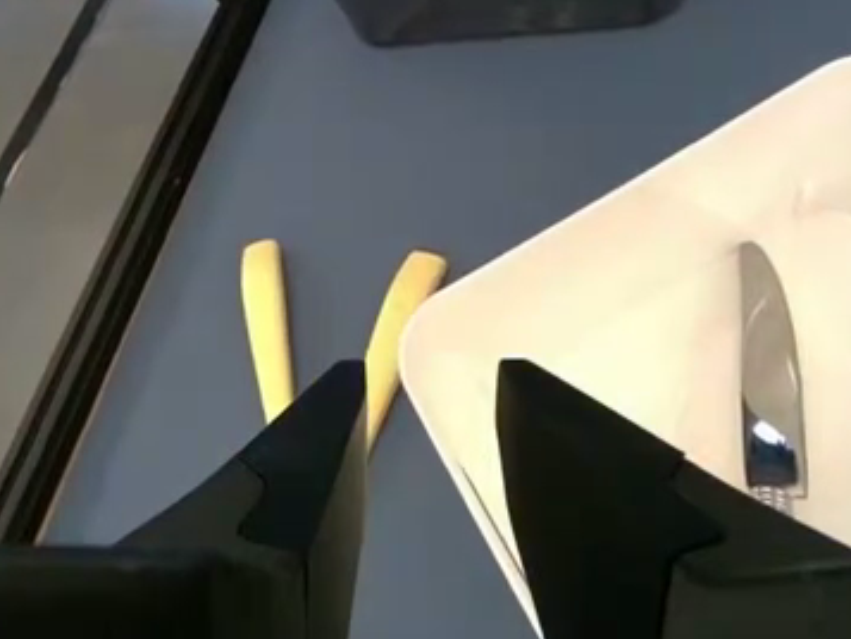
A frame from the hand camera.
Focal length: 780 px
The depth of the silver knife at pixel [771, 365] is 28 centimeters.
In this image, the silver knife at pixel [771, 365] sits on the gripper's right.
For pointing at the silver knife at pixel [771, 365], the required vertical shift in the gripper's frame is down.
